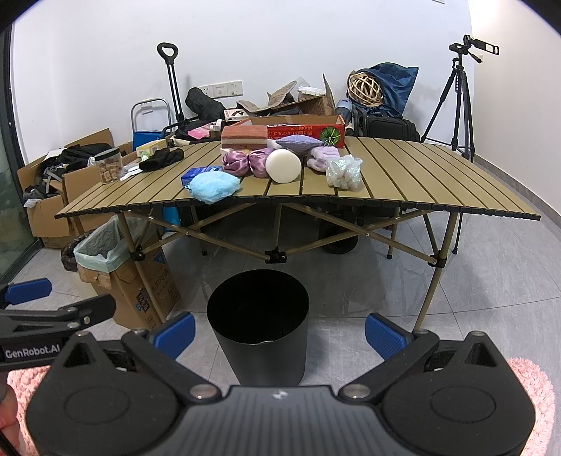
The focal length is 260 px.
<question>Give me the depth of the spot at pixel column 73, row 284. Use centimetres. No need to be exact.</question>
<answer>The depth is 100 centimeters.</answer>
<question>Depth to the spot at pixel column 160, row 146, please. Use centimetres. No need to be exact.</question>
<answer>The camera is 85 centimeters from the spot at pixel column 160, row 146.</answer>
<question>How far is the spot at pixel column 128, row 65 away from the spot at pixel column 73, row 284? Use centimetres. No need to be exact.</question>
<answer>About 134 centimeters apart.</answer>
